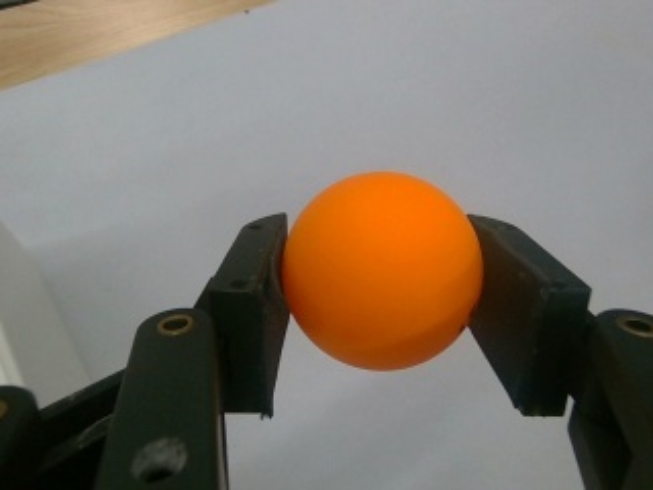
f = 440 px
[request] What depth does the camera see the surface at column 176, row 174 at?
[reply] approximately 10.4 in
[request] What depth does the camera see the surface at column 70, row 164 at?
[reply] approximately 10.3 in
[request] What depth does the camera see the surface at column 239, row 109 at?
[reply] approximately 11.5 in
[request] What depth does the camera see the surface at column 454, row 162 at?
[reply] approximately 11.5 in
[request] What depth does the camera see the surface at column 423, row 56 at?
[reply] approximately 13.2 in
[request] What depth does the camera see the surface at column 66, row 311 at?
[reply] approximately 8.7 in
